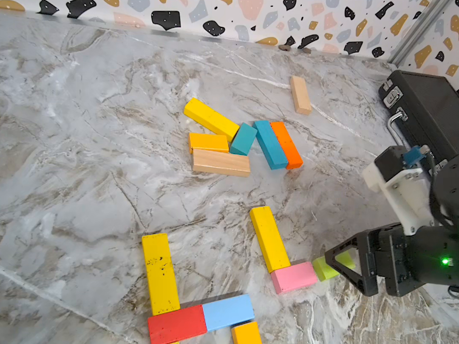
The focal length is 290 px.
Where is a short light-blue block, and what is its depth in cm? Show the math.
Position in the image: (228, 311)
Edge pixels: (204, 318), (252, 306)
Apparent span = √((252 − 204)² + (318 − 306)²) = 49 px
Actual span ≈ 5.9 cm
Distance = focal length × actual span / apparent span = 290 × 5.9 / 49 = 34.9 cm
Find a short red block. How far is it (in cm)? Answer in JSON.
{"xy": [174, 325], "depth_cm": 31.1}
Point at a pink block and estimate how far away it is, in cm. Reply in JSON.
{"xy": [291, 278], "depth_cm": 38.4}
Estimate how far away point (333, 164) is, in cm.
53.8
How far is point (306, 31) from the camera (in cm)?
69.4
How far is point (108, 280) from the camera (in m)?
0.322
